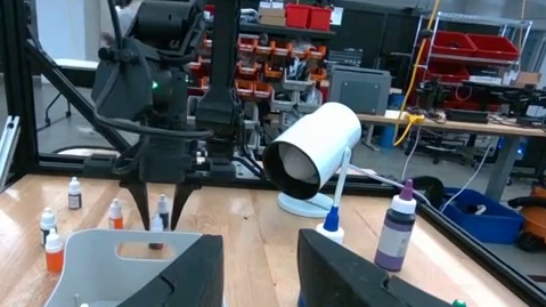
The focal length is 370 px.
(1) how far do the fingers have to go forward to get to the small bottle seen at [399, 221]
Tell me briefly.
Solution: 0.308 m along the approach axis.
(2) How far left or right should I steer the arm to line up with the small bottle seen at [399, 221]? Tell me briefly.
Solution: Close to 0.201 m to the right.
(3) Estimate the sideways and vertical offset of the orange bottle seen at [55, 245] from the gripper's line of sight. Tell me briefly.
Solution: About 0.199 m to the left and 0.156 m down.
(4) Along the gripper's pointing direction, how far is the fingertip plane from the grey tray seen at [105, 276]? Tell me briefly.
Solution: I'd say 0.212 m.
(5) left or right of the gripper, the grey tray seen at [105, 276]? Tell me briefly.
Solution: Left, that's it.
(6) What is the forward (approach-axis) distance from the jaw tips to the orange bottle seen at [55, 245]? Tell me briefly.
Solution: 0.258 m from the fingertips.
(7) How far do you have to raise or lower the gripper, in its own frame, to point straight at the grey tray seen at [105, 276]? Tell me briefly.
Solution: Looks like 0.163 m down.
